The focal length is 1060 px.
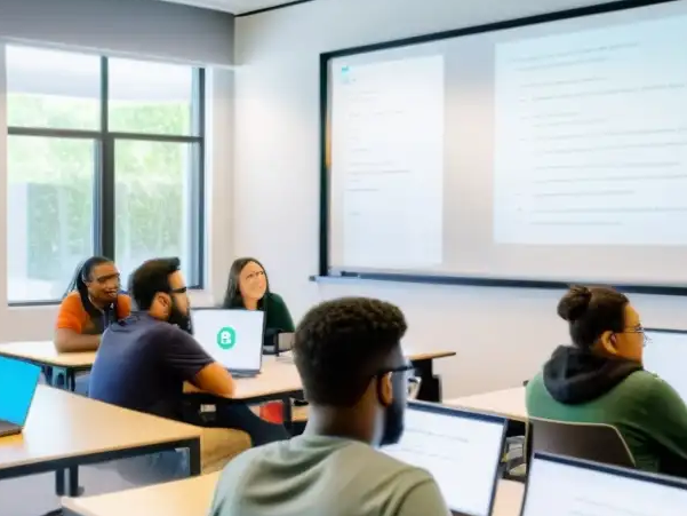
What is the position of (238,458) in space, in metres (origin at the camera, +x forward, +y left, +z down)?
(1.73, 0.17, 0.33)

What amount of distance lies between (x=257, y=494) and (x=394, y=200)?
5.46 metres

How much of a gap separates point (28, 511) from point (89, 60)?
12.5 ft

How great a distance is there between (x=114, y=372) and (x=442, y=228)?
310 cm

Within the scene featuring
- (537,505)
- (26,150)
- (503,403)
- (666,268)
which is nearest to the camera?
(537,505)

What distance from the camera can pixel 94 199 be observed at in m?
7.66

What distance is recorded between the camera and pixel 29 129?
7232mm

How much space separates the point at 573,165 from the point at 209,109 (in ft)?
10.7

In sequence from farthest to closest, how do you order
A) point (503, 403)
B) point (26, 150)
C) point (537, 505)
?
point (26, 150) > point (503, 403) > point (537, 505)

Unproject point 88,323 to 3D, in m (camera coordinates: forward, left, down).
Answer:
(5.55, 1.35, 0.34)

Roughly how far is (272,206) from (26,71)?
197 cm

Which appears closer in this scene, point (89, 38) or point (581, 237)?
point (581, 237)

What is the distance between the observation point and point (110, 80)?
7.69 metres

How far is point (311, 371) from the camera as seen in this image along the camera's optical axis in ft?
5.28

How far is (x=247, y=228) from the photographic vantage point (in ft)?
26.7

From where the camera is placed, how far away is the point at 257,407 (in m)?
4.90

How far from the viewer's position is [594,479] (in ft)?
5.79

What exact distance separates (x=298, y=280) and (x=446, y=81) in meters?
1.89

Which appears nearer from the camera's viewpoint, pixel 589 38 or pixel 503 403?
pixel 503 403

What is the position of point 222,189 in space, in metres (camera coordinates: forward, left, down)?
(8.20, 0.94, -0.53)

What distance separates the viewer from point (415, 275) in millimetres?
6848

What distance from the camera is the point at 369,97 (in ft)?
23.4

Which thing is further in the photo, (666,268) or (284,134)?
(284,134)
